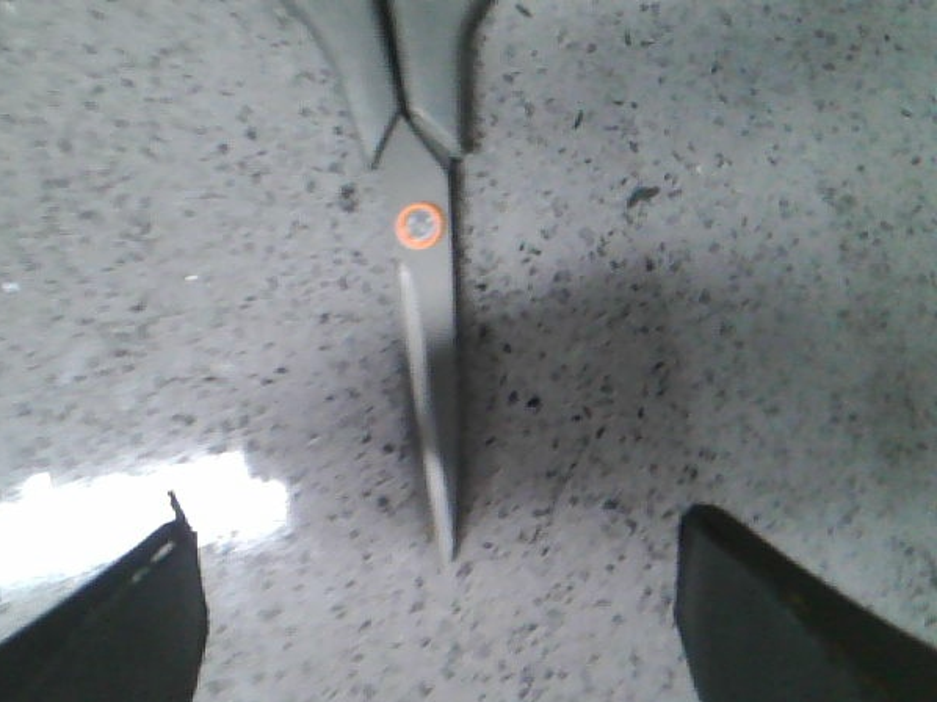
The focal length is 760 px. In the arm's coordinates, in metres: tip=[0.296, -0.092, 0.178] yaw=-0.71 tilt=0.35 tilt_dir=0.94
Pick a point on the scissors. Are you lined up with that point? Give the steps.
Scissors: pixel (395, 50)
Where the gripper would land: (451, 488)
Error right in the picture ≈ -0.009 m
Error up in the picture ≈ 0.102 m
Picture right, in the arm's axes = (cos(yaw), sin(yaw)) = (cos(-0.71), sin(-0.71)) = (0.758, -0.652)
Picture up, in the arm's axes = (-sin(yaw), cos(yaw)) = (0.652, 0.758)
Move = error right × picture right + error up × picture up = -0.009 × (0.758, -0.652) + 0.102 × (0.652, 0.758) = (0.060, 0.083) m
Target = tip + move = (0.296, -0.092) + (0.060, 0.083) = (0.356, -0.009) m
Length of the move = √(0.060² + 0.083²) = 0.102 m
Lined up (within 0.02 m)? 0.102 ≥ 0.02, so no
